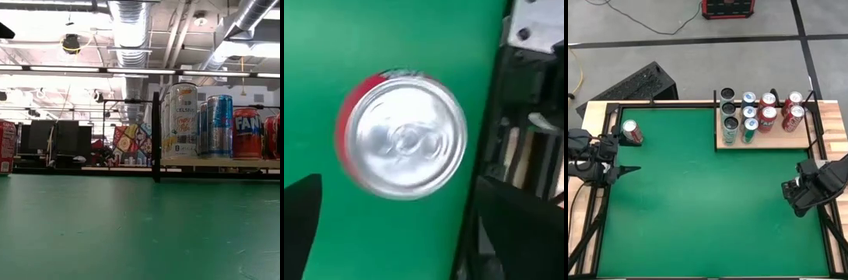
From the lens, the red soda can at <402, 137> is about 12.2 centimeters away.
The extra depth of pixel <446, 40> over pixel <384, 187> is 11.6 centimeters.
Pixel <392, 157> has a depth from the camera of 12.2 centimeters.
In the depth comparison of pixel <409, 134> and pixel <438, 56>, the closer one is pixel <409, 134>.
The straight-line distance between pixel <395, 38> and the red soda can at <402, 137> is 13.5 centimeters.
The real-world distance between pixel <438, 56> and pixel <446, 40> is approximately 1.4 centimeters.
The depth of pixel <388, 205> is 24.5 centimeters.
From pixel <384, 187> to pixel <388, 205> it is 12.9 centimeters.
